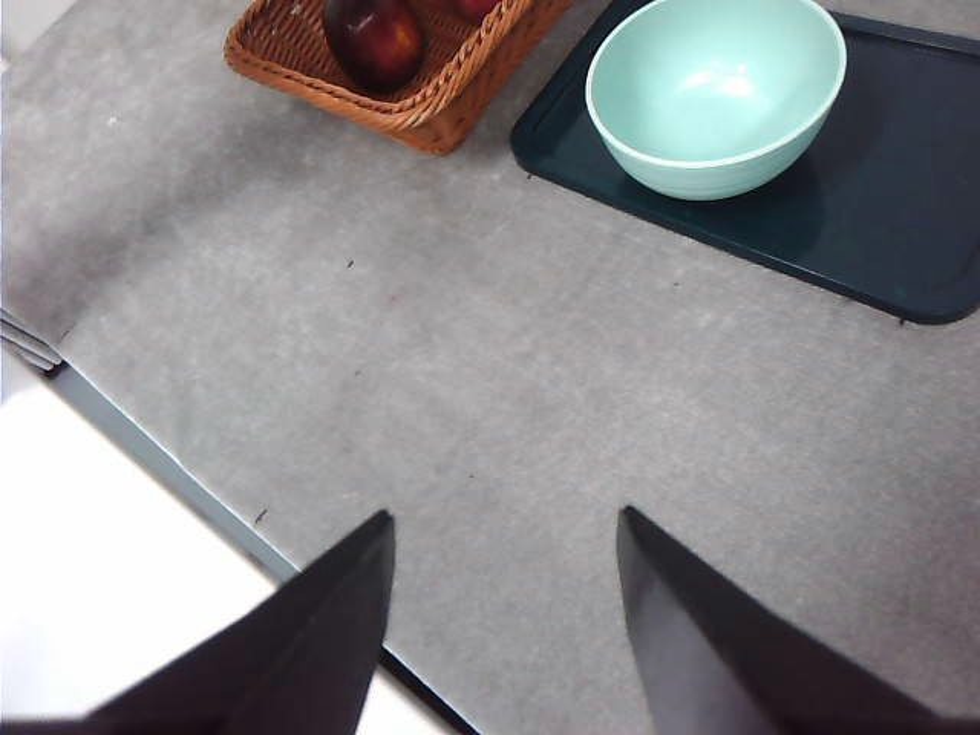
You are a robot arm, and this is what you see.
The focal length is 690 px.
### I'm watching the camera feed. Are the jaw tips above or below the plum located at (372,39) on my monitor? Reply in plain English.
In the photo, the jaw tips are below the plum located at (372,39).

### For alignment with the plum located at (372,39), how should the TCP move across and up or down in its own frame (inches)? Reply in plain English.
To center the plum located at (372,39) on the tool axis, the gripper moves 3.2 in to the left and 4.2 in up.

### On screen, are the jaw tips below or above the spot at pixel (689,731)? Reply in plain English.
The jaw tips appear above the spot at pixel (689,731) in the camera image.

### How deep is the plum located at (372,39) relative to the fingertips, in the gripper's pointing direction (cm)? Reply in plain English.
Measured along the approach axis, the fingertips are short of the plum located at (372,39) by 38.1 cm.

